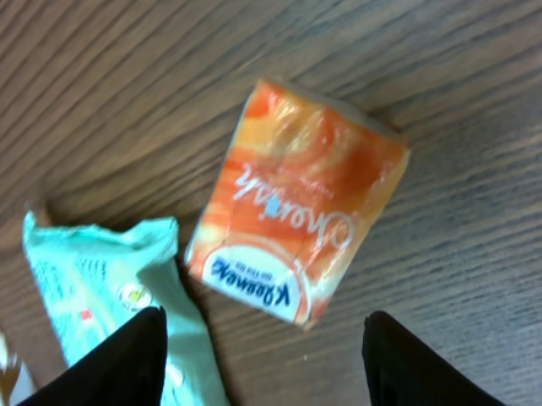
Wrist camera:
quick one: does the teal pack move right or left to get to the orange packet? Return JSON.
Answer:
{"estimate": "right"}
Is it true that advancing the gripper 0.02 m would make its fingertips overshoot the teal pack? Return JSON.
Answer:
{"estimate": false}
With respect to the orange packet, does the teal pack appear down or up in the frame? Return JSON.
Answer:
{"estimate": "down"}
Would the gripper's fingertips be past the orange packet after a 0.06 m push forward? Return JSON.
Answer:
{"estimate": true}
